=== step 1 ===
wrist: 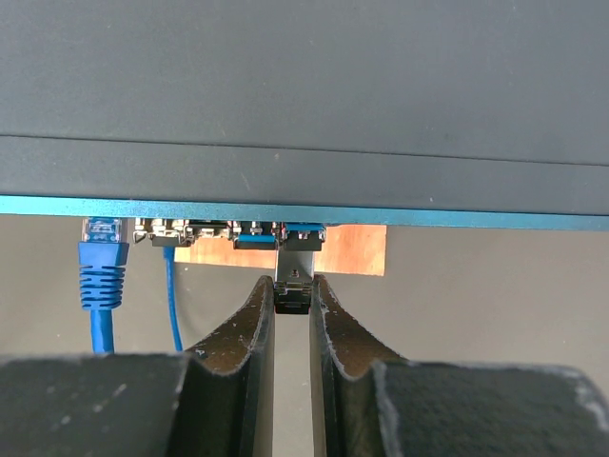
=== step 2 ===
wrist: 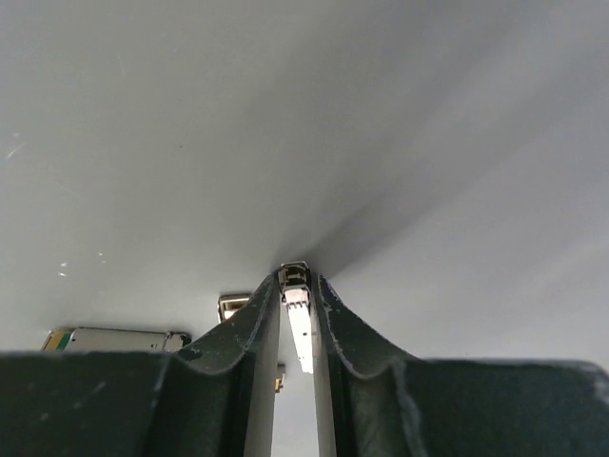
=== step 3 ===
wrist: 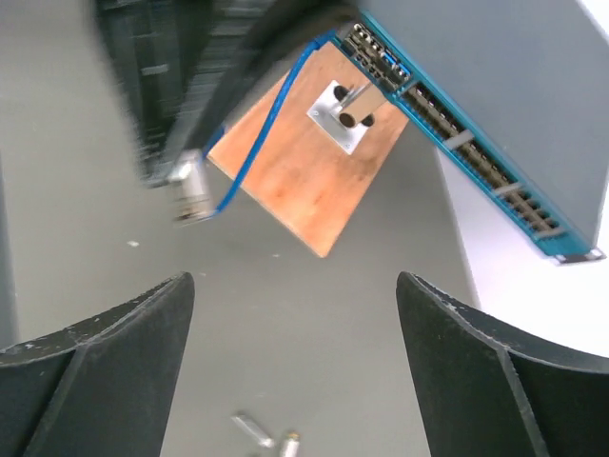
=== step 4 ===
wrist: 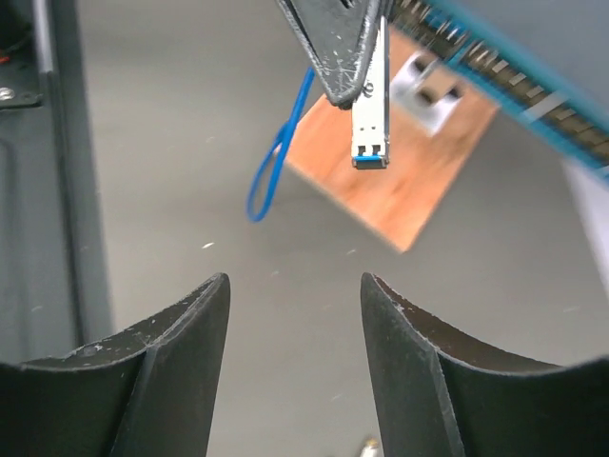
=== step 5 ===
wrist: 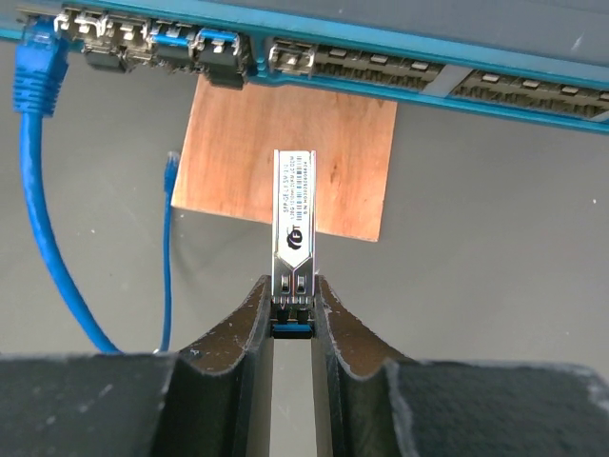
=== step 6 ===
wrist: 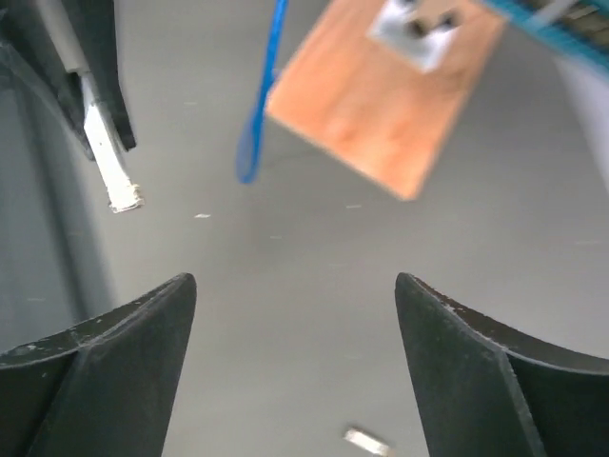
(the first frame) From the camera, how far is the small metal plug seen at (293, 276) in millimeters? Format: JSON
{"result_mm": 136}
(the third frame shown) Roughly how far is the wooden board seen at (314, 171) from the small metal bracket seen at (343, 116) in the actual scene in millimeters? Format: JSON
{"result_mm": 94}
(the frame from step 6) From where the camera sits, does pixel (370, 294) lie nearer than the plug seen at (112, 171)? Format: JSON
{"result": false}
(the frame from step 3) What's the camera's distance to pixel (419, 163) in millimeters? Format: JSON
{"result_mm": 711}
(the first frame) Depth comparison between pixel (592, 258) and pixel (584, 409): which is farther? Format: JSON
{"result": "pixel (592, 258)"}
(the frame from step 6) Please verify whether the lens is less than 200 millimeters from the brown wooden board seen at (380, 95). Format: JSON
{"result": false}
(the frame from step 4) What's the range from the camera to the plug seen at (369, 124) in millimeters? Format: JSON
{"result_mm": 153}
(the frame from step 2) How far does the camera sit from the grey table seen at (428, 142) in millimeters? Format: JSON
{"result_mm": 118}
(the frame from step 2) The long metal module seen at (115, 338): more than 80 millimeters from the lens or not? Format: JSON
{"result": true}
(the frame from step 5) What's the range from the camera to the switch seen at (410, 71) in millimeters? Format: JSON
{"result_mm": 129}
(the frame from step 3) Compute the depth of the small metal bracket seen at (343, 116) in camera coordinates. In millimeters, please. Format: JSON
{"result_mm": 562}
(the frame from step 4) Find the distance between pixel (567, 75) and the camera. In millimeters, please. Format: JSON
{"result_mm": 228}
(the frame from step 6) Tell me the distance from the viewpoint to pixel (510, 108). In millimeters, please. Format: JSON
{"result_mm": 530}
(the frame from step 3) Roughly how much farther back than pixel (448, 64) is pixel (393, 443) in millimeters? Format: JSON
{"result_mm": 243}
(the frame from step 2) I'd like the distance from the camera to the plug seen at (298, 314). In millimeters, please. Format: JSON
{"result_mm": 145}
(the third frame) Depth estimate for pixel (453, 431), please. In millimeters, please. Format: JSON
{"result_mm": 94}
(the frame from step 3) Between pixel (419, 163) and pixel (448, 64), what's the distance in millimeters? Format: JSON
{"result_mm": 422}
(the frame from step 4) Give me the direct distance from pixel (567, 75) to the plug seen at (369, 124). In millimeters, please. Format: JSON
{"result_mm": 164}
